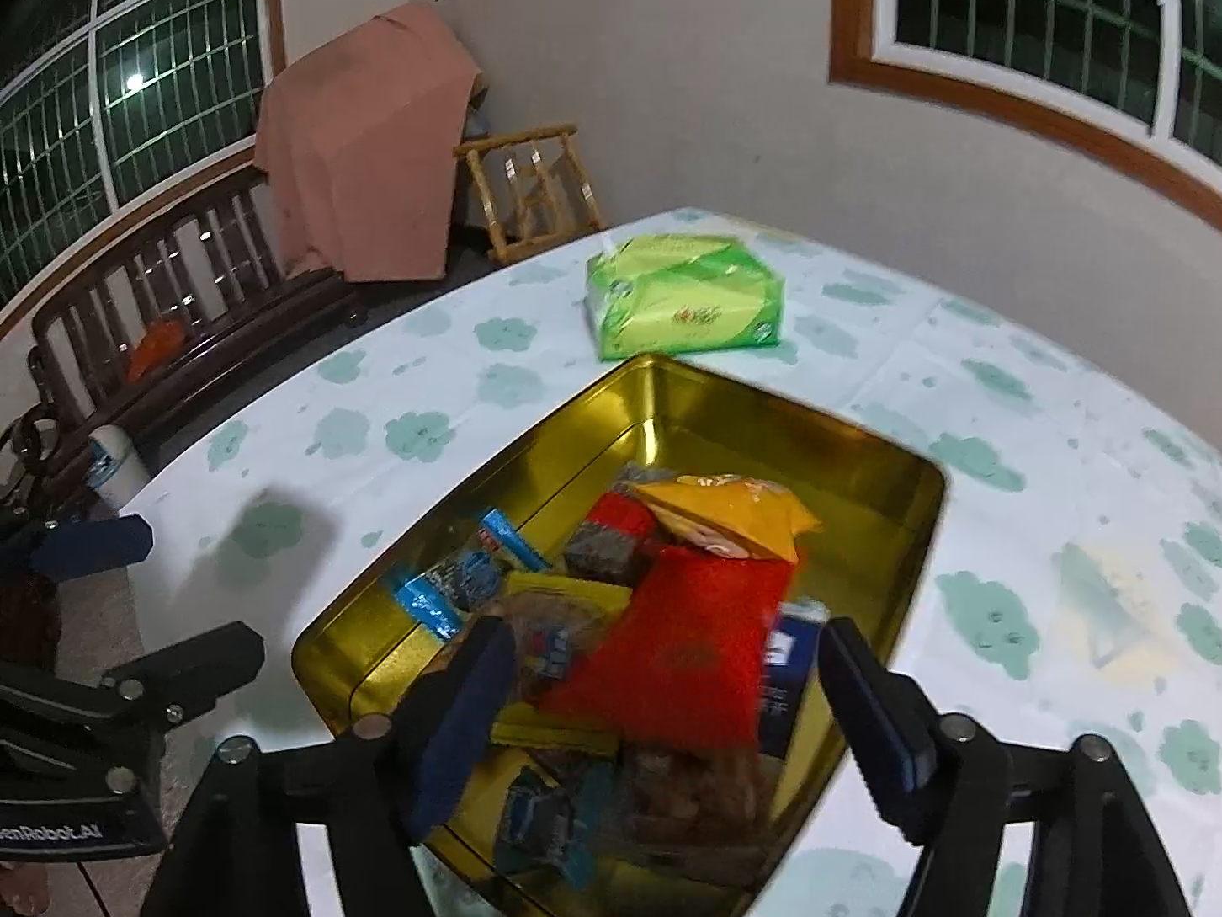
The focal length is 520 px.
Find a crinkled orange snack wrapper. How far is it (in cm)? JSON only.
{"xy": [731, 517], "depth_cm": 20.7}
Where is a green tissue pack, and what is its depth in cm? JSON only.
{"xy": [666, 293], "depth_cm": 34.0}
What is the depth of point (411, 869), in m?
0.045
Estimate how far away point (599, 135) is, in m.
1.419
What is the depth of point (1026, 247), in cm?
81.0
